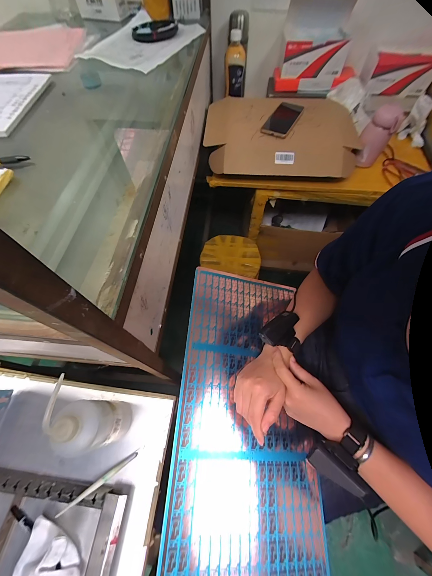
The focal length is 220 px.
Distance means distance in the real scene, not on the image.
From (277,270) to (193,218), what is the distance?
0.698 m

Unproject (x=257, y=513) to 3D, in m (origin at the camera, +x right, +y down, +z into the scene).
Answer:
(0.061, 0.330, 0.327)

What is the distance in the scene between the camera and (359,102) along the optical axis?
2.251 ft

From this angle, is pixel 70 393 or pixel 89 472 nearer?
pixel 89 472

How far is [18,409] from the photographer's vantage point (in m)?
0.453

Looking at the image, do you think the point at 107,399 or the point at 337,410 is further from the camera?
the point at 107,399

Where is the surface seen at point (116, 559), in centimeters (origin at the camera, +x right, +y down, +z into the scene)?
(-15.4, 42.2, 34.7)

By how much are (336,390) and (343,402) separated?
0.073ft

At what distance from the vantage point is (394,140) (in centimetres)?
75.3

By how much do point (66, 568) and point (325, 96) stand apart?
4.119 ft

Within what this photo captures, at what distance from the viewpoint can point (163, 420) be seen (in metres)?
0.447

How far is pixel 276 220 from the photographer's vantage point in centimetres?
107.3

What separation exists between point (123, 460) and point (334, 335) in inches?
18.01

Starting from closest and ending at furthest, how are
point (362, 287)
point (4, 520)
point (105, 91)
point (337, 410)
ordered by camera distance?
point (362, 287)
point (337, 410)
point (4, 520)
point (105, 91)

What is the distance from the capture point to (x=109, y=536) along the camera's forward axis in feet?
1.134

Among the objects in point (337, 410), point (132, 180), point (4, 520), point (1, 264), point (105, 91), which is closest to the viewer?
point (1, 264)

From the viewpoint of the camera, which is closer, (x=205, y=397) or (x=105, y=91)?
(x=205, y=397)

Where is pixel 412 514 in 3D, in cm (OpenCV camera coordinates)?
(24.8, 28.6, 28.1)

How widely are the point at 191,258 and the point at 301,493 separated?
4.547 ft

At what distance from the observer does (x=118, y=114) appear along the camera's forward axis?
96.7 centimetres

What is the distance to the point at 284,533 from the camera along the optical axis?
0.327 metres

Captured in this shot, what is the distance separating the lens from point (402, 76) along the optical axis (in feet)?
2.268

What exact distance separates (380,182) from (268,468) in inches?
30.46
